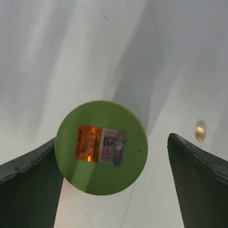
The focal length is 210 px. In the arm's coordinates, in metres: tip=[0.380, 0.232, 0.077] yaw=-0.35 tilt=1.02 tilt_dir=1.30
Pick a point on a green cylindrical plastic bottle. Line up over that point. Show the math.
Green cylindrical plastic bottle: at (101, 147)
Where the gripper would land: (118, 138)
Error right in the picture ≈ -0.002 m
Error up in the picture ≈ -0.005 m
Picture right, in the arm's axes = (cos(yaw), sin(yaw)) = (cos(-0.35), sin(-0.35)) = (0.939, -0.343)
Picture up, in the arm's axes = (-sin(yaw), cos(yaw)) = (0.343, 0.939)
Move = error right × picture right + error up × picture up = -0.002 × (0.939, -0.343) + (-0.005) × (0.343, 0.939) = (-0.004, -0.004) m
Goal = tip + move = (0.380, 0.232) + (-0.004, -0.004) = (0.376, 0.228) m
Distance to move = √((-0.004)² + (-0.004)²) = 0.006 m
Lined up before the move (within 0.02 m)? 0.006 < 0.02, so yes
